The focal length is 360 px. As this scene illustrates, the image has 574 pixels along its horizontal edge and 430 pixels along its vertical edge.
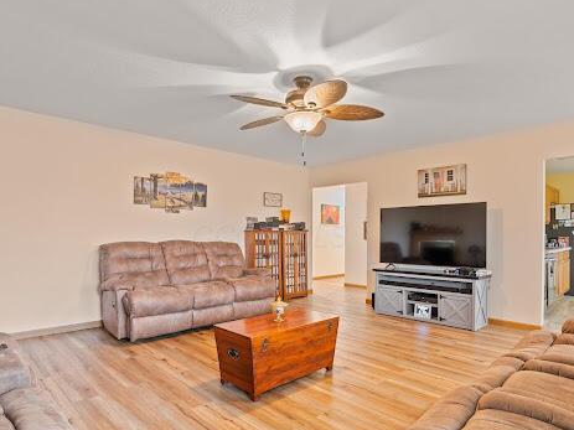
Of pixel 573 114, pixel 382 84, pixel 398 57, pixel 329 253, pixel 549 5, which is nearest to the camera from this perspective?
pixel 549 5

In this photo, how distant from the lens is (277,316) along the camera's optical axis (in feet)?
9.72

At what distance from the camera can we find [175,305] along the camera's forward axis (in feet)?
12.9

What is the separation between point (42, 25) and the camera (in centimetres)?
229

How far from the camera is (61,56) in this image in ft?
8.79

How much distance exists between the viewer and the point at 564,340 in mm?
2307

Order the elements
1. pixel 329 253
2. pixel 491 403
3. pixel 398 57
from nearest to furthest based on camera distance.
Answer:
pixel 491 403 < pixel 398 57 < pixel 329 253

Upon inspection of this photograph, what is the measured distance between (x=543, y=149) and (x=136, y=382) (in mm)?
5062

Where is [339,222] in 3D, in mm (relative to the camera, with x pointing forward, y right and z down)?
(9674, 1352, 215)

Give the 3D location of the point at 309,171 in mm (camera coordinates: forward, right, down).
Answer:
(7352, 429, -853)

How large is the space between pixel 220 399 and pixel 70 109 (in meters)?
3.34

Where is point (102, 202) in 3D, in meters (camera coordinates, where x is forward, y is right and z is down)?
(4.48, -2.34, -0.15)

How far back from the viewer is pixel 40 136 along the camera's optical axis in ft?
13.1

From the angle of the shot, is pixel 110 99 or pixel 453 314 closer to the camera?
pixel 110 99

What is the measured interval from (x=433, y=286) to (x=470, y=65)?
2.88m

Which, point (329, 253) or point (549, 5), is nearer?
point (549, 5)

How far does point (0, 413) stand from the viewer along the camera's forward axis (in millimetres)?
1273

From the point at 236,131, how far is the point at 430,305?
3409 millimetres

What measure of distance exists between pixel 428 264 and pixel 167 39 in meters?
4.25

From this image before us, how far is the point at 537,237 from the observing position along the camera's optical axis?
4541 millimetres

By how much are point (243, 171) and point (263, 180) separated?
48 centimetres

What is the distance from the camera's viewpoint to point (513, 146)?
15.7ft
